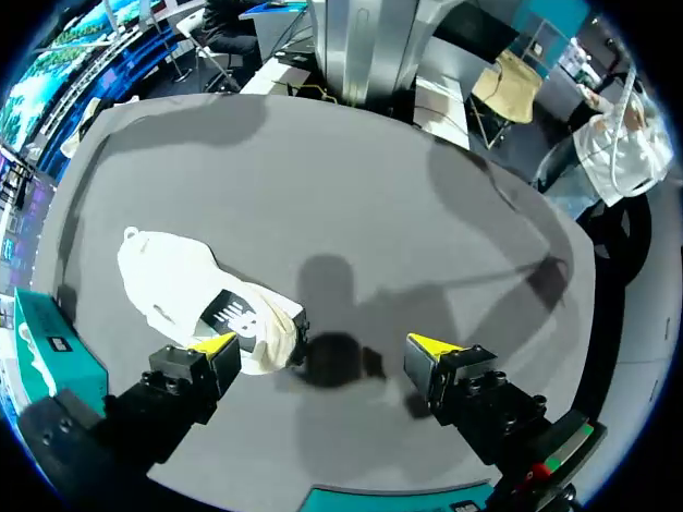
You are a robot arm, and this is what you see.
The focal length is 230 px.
- Tell me the distance from the camera to pixel 486,133.
A) 1349mm B) 285mm C) 620mm D) 2934mm
- A) 1349mm
- Find the distance between pixel 266,442 and the camera.
A) 1497mm B) 225mm C) 423mm D) 796mm
- B) 225mm
- Could you check if pixel 427,204 is closer to the camera than 100mm?
A) No B) Yes
- A) No
- Tell me the distance from the camera to pixel 341,402.
A) 249mm B) 508mm C) 60mm D) 123mm
- A) 249mm
